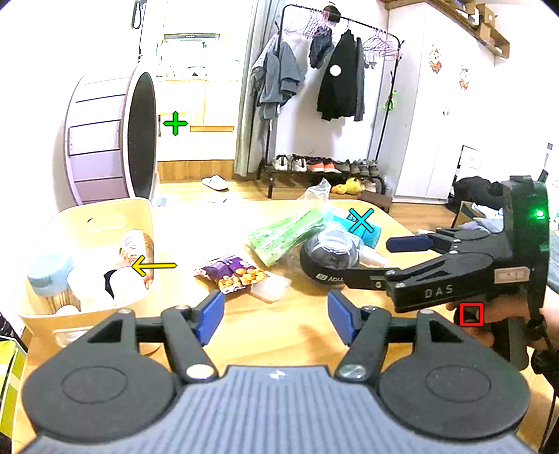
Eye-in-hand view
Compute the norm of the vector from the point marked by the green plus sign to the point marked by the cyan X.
It's about 3018 mm.

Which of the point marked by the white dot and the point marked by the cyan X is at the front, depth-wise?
Closer: the point marked by the cyan X

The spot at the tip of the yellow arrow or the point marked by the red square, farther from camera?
Looks like the spot at the tip of the yellow arrow.

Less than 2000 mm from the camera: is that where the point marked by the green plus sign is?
no

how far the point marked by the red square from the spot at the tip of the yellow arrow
Best guess: 320 mm.

